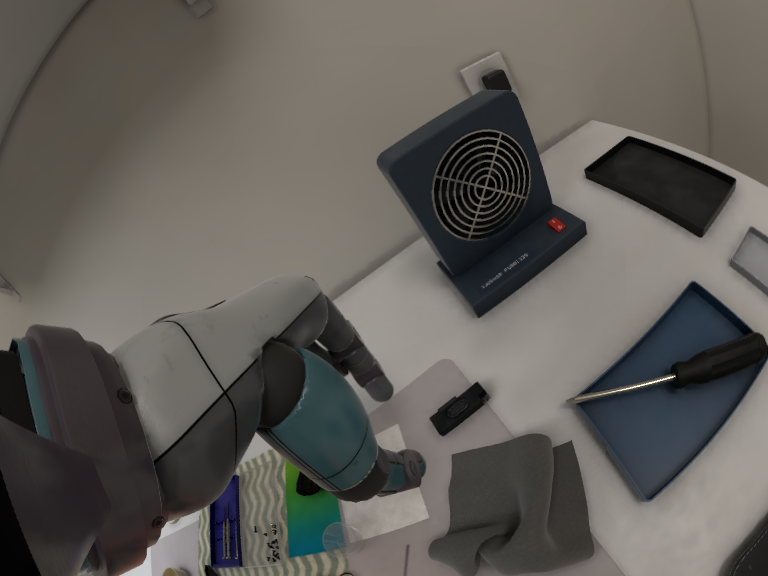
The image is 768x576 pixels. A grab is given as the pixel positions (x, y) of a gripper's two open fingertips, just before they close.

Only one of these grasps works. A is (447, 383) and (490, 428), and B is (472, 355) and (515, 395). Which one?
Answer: A

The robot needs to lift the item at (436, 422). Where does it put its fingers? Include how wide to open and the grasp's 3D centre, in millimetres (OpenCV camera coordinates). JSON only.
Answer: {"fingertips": [[449, 393], [473, 426]], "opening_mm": 45, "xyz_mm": [72, 114, 268]}

